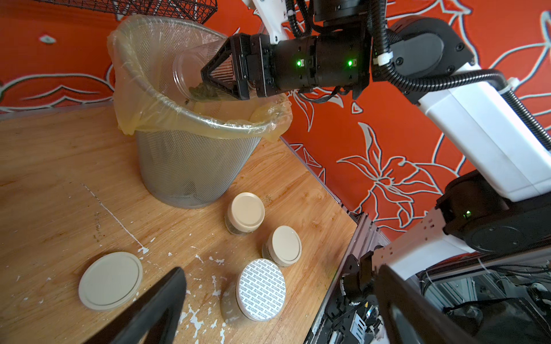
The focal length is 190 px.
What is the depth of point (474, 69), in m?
0.189
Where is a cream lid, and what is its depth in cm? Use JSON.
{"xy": [245, 209], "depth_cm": 43.3}
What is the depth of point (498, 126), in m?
0.203
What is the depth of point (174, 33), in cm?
35.0
